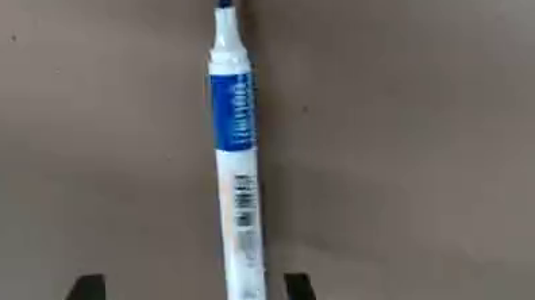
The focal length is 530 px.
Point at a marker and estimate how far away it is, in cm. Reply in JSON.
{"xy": [234, 162], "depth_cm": 19.1}
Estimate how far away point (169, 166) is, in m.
0.214
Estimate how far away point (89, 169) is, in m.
0.226
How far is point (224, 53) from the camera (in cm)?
18.2
